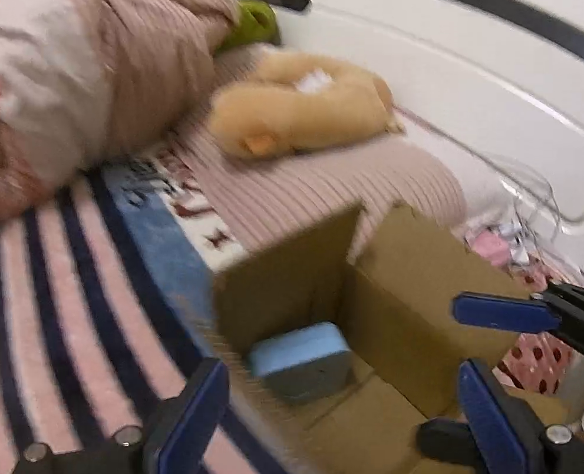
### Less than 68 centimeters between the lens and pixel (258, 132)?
Yes.

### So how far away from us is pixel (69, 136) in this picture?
Roughly 43.8 centimeters.

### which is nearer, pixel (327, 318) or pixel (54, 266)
Pixel (327, 318).

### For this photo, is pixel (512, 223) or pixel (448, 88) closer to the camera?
Pixel (512, 223).

